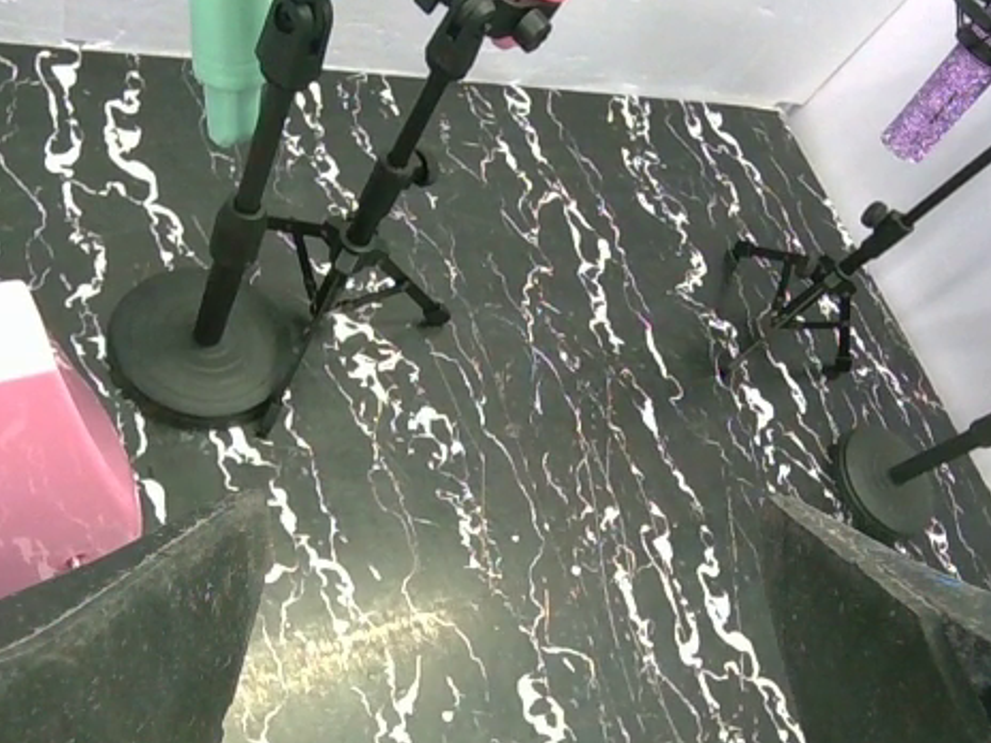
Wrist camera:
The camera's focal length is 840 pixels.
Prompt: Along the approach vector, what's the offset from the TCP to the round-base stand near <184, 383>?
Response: 24.8 centimeters from the fingertips.

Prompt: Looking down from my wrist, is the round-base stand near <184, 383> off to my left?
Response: Yes

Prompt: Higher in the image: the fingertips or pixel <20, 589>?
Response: In the image, the fingertips appear higher than pixel <20, 589>.

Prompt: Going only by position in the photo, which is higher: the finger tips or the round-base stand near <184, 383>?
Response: The round-base stand near <184, 383> is higher in the photo.

